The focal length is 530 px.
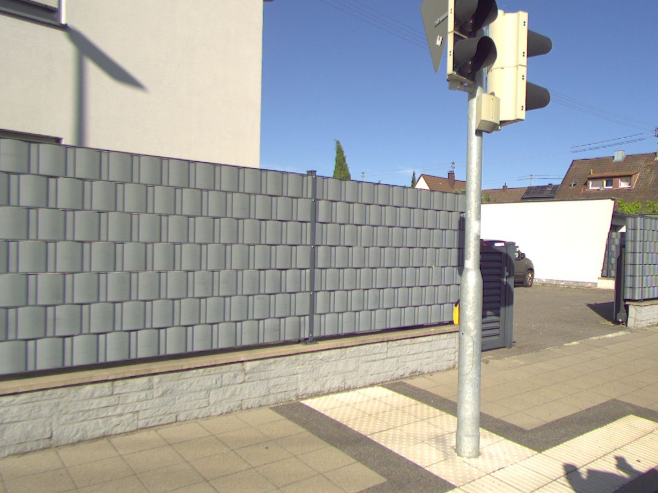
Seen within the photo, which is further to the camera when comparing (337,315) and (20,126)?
(20,126)

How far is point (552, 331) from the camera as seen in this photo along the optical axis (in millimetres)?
8139

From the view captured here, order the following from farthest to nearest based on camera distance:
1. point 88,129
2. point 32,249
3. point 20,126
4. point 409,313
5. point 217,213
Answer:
point 88,129
point 20,126
point 409,313
point 217,213
point 32,249

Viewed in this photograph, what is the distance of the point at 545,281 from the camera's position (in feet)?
58.1

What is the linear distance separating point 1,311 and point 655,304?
9.46 m

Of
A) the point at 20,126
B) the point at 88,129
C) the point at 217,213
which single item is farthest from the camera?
the point at 88,129

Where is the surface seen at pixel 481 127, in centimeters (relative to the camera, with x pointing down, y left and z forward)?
(-79, -104, 355)

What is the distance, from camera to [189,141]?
9.45 m

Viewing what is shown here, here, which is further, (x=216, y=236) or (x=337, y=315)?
(x=337, y=315)

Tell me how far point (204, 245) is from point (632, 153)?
55.5 m

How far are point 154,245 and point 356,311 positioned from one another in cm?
195

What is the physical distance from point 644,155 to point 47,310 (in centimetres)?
5606

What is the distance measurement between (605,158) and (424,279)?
54.0 m

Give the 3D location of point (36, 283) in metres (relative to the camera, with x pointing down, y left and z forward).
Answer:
(0.23, 1.82, 3.60)

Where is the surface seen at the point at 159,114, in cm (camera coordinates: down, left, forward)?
(-209, 275, 918)

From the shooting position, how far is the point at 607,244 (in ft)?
53.8

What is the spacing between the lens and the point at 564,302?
11929mm

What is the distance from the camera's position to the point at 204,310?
165 inches

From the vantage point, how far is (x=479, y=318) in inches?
260

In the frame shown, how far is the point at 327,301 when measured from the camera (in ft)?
16.0

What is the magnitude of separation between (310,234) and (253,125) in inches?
236

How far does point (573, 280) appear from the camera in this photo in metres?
17.2
